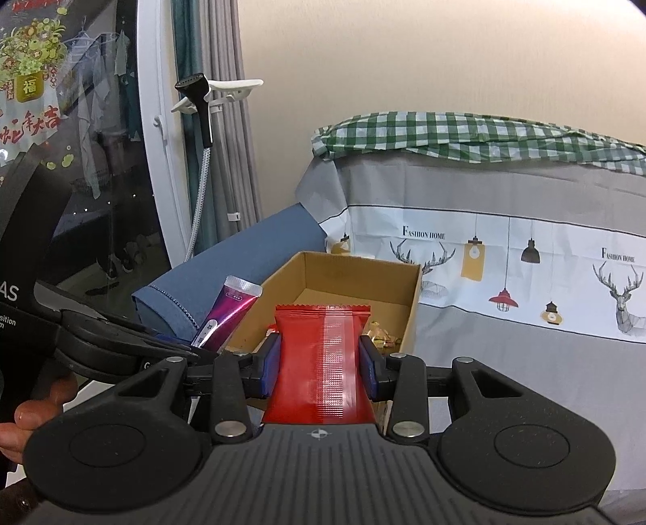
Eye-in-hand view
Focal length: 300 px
The camera's distance to the spot at pixel 500,50 comes out to 64 cm.
The spot at pixel 553,375 sits 42 cm from the camera.
The camera's distance to the spot at pixel 115,100 comes out to 112 cm.
The vector from the spot at pixel 416,181 to the spot at pixel 500,50 has a length of 57 cm.
Of the spot at pixel 416,181 and the spot at pixel 215,156, the shallower in depth is the spot at pixel 416,181.
